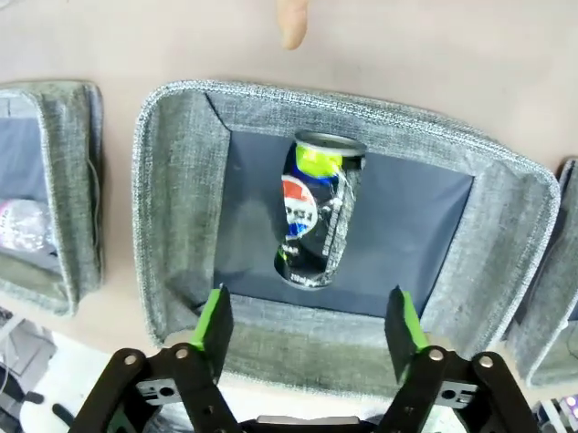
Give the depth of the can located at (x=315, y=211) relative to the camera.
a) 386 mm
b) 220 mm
b
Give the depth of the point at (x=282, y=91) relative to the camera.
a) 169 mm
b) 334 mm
a
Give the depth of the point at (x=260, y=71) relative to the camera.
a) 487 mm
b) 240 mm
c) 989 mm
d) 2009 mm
b
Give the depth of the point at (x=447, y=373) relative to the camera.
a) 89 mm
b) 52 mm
a
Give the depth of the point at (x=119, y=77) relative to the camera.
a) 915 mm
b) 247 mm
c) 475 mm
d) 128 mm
b
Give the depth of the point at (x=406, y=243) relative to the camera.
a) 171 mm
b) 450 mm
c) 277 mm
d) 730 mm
c
